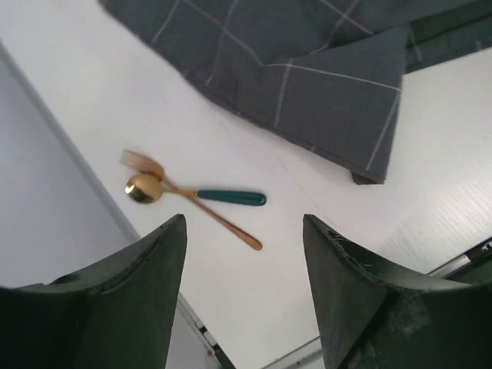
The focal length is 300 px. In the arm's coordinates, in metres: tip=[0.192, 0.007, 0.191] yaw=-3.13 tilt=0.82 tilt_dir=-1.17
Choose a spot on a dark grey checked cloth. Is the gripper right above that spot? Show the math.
Dark grey checked cloth: pixel (311, 69)
Going straight down, the gripper lands at: (311, 180)
Offset right in the picture ≈ 0.004 m
Offset up in the picture ≈ 0.106 m
Picture right, in the arm's axes = (cos(yaw), sin(yaw)) = (cos(-3.13), sin(-3.13)) = (-1.000, -0.012)
Picture up, in the arm's axes = (-sin(yaw), cos(yaw)) = (0.012, -1.000)
Move = offset right × picture right + offset up × picture up = 0.004 × (-1.000, -0.012) + 0.106 × (0.012, -1.000) = (-0.003, -0.106) m
Goal = tip + move = (0.192, 0.007) + (-0.003, -0.106) = (0.189, -0.099) m
Length of the move = √((-0.003)² + (-0.106)²) = 0.106 m
Lined up (within 0.02 m)? 0.106 ≥ 0.02, so no
